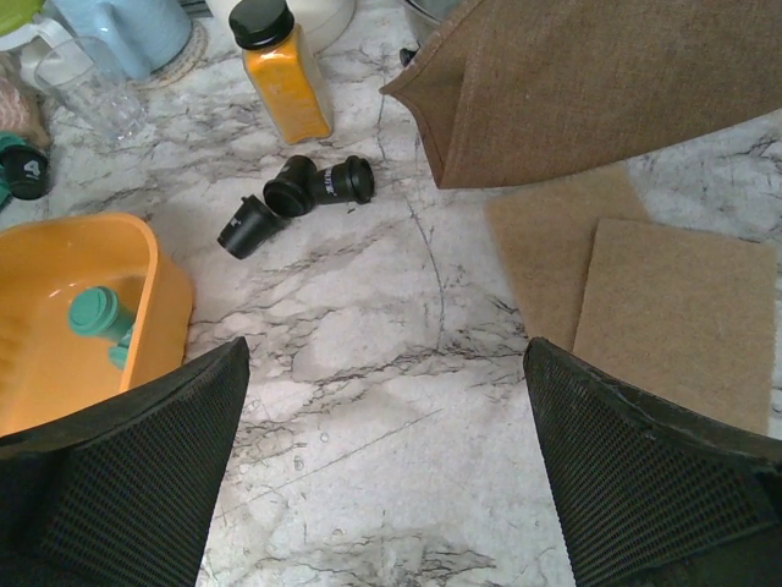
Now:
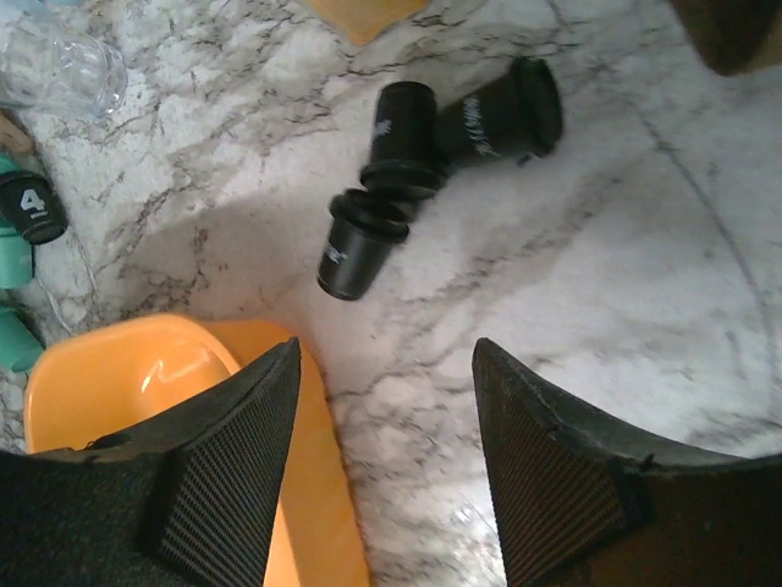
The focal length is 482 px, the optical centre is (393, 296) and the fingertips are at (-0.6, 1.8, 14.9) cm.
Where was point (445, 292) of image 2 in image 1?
[289, 268]
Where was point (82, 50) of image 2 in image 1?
[127, 103]
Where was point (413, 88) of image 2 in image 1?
[305, 159]
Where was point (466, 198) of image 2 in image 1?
[317, 223]
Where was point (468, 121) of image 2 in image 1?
[326, 176]
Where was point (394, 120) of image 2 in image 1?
[291, 167]
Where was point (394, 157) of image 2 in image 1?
[285, 181]
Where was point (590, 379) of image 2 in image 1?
[354, 322]
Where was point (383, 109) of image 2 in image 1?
[288, 163]
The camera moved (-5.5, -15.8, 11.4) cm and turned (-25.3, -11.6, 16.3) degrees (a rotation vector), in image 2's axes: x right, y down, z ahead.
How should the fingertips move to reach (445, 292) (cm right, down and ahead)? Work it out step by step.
Same point in image 1: (289, 268)
Lens distortion: small
With the camera's turn undone = (289, 268) rotated by (25.3, 11.6, -16.3) degrees = (345, 60)
Disparity in y = 60 − 292 = -232 px
Pixels from centre = 60 − 296 = -236 px
Depth = (focal length × move down − pixels from centre × move ahead) ÷ disparity = (482 × (-15.8) − (-236) × 11.4) ÷ (-232) = (-7615.6 − (-2690.4)) ÷ (-232) = -4925.2 ÷ (-232) = 21.2 cm
Right of the camera = (x − centre x) × depth ÷ focal length = (445 − 393) × 21.2 ÷ 482 = 2.3 cm
Down from the camera = (y − centre y) × depth ÷ focal length = (292 − 296) × 21.2 ÷ 482 = -0.2 cm
From the fingertips = (right, down, depth) − fingertips = (2.3, -0.2, 21.2) − (-0.6, 1.8, 14.9) = (2.9, -2.0, 6.3) cm
Would the fingertips close on that exact spot? no
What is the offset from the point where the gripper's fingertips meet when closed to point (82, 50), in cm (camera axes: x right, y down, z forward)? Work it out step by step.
Same point in image 1: (127, 103)
Lens distortion: small
With the camera's turn undone = (127, 103) rotated by (25.3, 11.6, -16.3) degrees = (108, -75)
Disparity in y = -75 − 50 = -125 px
Pixels from centre = -75 − 296 = -371 px
Depth = (focal length × move down − pixels from centre × move ahead) ÷ disparity = (482 × (-15.8) − (-371) × 11.4) ÷ (-125) = (-7615.6 − (-4229.4)) ÷ (-125) = -3386.2 ÷ (-125) = 27.1 cm
Right of the camera ≈ -17.8 cm
Down from the camera ≈ -14.0 cm
From the fingertips = (right, down, depth) − fingertips = (-17.8, -14.0, 27.1) − (-0.6, 1.8, 14.9) = (-17.2, -15.8, 12.2) cm
Would the fingertips close on that exact spot? no
